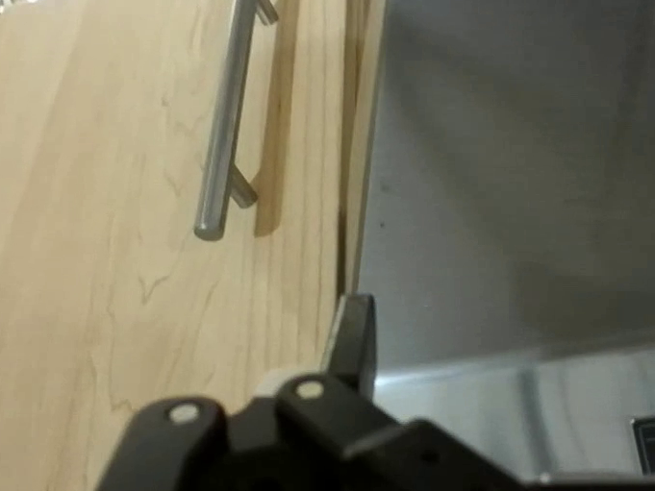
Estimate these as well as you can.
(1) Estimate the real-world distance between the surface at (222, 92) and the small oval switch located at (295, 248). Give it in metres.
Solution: Not in the image
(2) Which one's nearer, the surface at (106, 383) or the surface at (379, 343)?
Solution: The surface at (379, 343)
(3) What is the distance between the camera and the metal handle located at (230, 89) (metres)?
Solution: 0.333 metres
